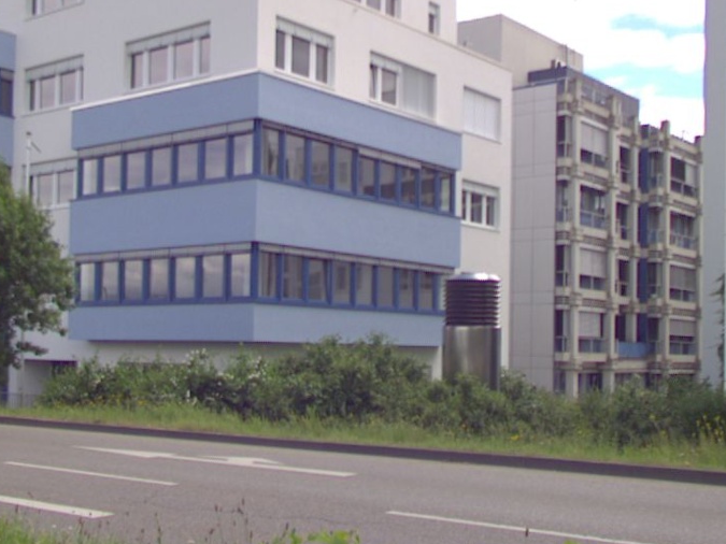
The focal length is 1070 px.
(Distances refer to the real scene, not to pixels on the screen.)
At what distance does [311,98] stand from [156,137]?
528 cm

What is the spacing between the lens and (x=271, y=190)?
32.7 m

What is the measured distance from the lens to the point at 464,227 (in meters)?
43.1

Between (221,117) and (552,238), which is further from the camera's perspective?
(552,238)

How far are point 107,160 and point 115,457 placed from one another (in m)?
26.4

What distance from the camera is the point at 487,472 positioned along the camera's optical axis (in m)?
11.8

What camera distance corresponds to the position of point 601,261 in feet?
209

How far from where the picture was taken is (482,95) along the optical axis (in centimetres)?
4468

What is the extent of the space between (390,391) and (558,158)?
41198 millimetres

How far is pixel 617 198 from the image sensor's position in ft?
230

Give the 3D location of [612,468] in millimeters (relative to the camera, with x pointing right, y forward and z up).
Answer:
(2646, 11584, -2042)

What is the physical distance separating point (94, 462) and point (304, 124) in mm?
22453

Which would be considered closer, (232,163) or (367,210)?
(232,163)

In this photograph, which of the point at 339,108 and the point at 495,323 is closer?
the point at 495,323

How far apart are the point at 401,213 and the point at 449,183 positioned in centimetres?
407

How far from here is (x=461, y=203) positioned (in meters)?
43.1

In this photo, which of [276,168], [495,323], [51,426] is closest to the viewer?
[51,426]

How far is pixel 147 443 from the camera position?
597 inches

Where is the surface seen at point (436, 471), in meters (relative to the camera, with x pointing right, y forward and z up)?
(0.80, 12.00, -2.18)

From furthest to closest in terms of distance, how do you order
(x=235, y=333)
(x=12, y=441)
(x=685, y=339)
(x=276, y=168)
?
1. (x=685, y=339)
2. (x=276, y=168)
3. (x=235, y=333)
4. (x=12, y=441)

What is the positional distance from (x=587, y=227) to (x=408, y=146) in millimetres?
27886

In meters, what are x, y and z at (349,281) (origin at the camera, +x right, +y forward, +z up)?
(-0.54, 37.66, -0.32)

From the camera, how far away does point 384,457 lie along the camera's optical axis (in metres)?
13.4
